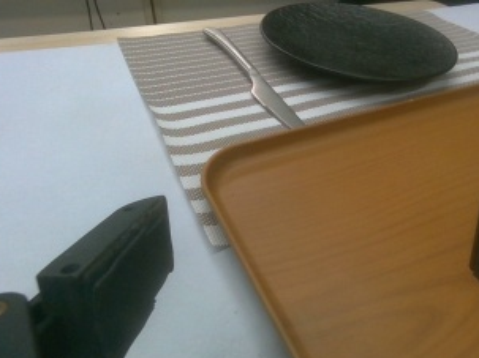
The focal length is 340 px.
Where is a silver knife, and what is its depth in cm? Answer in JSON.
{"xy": [264, 93], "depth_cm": 29.9}
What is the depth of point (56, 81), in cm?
28.9
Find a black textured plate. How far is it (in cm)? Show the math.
Position in the image: (361, 43)
Opposite edges: (261, 23), (453, 61)
Apparent size = √((453 − 261)² + (61 − 23)²) = 196 px
Physical size ≈ 20.1 cm
Distance from the camera = focal length × physical size / apparent size = 340 × 20.1 / 196 = 34.9 cm
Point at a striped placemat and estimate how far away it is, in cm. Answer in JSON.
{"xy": [193, 85], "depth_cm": 30.3}
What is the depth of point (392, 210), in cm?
21.1
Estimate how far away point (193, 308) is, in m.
0.16
